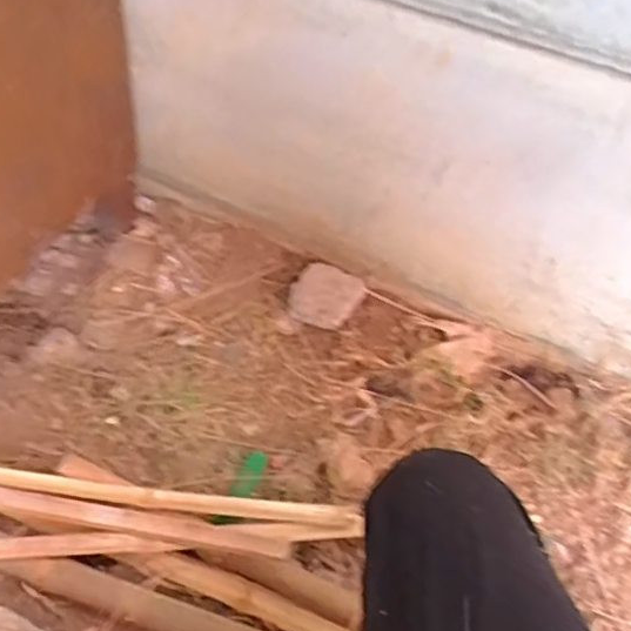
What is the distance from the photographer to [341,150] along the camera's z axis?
3.219 ft

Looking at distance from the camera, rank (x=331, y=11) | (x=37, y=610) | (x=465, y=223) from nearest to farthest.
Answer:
(x=37, y=610)
(x=331, y=11)
(x=465, y=223)

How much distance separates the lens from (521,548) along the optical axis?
48.6cm

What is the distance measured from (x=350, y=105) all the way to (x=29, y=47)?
1.310 feet

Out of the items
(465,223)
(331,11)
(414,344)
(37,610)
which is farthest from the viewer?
(414,344)

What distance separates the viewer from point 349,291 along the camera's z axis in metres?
1.07

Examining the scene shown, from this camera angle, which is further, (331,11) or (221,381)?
(221,381)

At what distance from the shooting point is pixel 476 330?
1.06 metres

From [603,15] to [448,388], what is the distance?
500 mm

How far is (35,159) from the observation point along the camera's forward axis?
3.009ft

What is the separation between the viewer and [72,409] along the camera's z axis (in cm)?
91.2

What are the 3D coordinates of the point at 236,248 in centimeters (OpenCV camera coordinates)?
(-12.8, -10.7, 114.0)

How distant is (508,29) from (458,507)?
52.5 centimetres

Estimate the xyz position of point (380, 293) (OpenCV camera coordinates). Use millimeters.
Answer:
(100, -34, 1104)

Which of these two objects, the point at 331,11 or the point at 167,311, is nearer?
the point at 331,11

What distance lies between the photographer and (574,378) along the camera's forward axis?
3.311 feet

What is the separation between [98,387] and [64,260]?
0.33 metres

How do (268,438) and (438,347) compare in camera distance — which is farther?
(438,347)

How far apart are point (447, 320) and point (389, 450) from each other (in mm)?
253

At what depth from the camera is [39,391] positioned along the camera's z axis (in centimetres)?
93.8

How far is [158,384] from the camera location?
93.7 centimetres

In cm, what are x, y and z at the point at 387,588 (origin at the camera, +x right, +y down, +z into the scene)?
(5.0, 19.2, 48.3)

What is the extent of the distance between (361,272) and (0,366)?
552 mm
